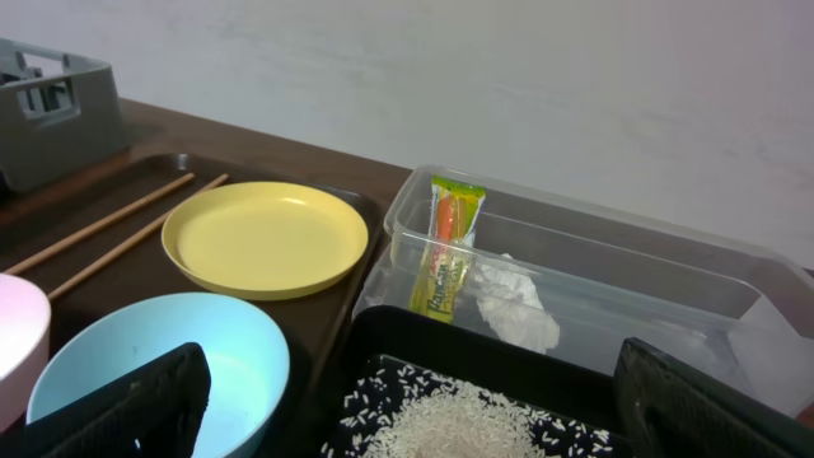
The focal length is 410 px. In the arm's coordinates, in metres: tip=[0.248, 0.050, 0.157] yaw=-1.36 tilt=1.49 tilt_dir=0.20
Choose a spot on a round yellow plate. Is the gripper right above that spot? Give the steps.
Round yellow plate: at (263, 241)
Spot straight below the gripper: below the image
Gap right in the image: about -0.119 m
Gap up in the image: about 0.276 m
Image right, in the arm's axes = (cos(yaw), sin(yaw)) = (cos(-1.36), sin(-1.36)) = (0.209, -0.978)
Image up, in the arm's axes = (-sin(yaw), cos(yaw)) = (0.978, 0.209)
Move = gap right * image right + gap up * image up = -0.119 * (0.209, -0.978) + 0.276 * (0.978, 0.209) = (0.245, 0.174) m
Goal = tip + move = (0.248, 0.050) + (0.245, 0.174) = (0.493, 0.224) m
Length of the move = sqrt(0.245^2 + 0.174^2) = 0.301 m
Lined up (within 0.02 m)? 0.301 >= 0.02, so no
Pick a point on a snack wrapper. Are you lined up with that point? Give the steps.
Snack wrapper: at (459, 197)
Spot straight below the gripper: below the image
Gap right in the image: about 0.056 m
Gap up in the image: about 0.257 m
Image right, in the arm's axes = (cos(yaw), sin(yaw)) = (cos(-1.36), sin(-1.36)) = (0.209, -0.978)
Image up, in the arm's axes = (-sin(yaw), cos(yaw)) = (0.978, 0.209)
Move = gap right * image right + gap up * image up = 0.056 * (0.209, -0.978) + 0.257 * (0.978, 0.209) = (0.263, -0.001) m
Goal = tip + move = (0.248, 0.050) + (0.263, -0.001) = (0.511, 0.049) m
Length of the move = sqrt(0.263^2 + (-0.001)^2) = 0.263 m
Lined up (within 0.02 m)? 0.263 >= 0.02, so no
